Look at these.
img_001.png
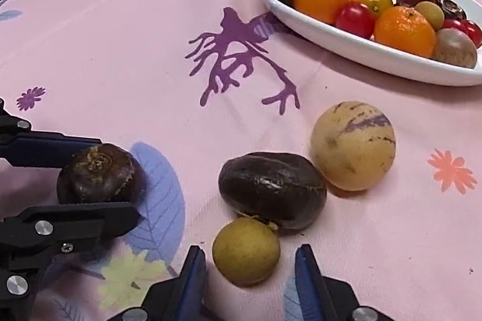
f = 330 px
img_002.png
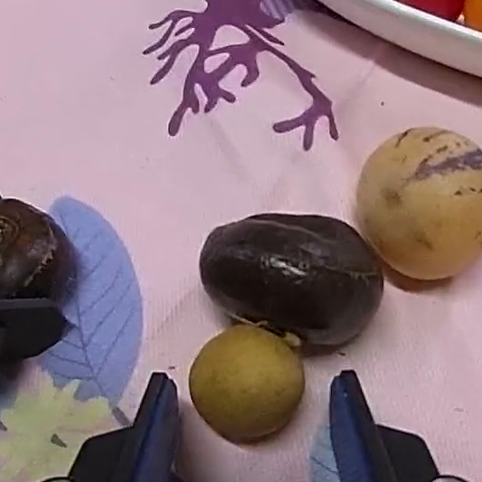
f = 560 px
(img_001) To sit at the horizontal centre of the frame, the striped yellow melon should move left.
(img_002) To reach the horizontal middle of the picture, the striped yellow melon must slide left.
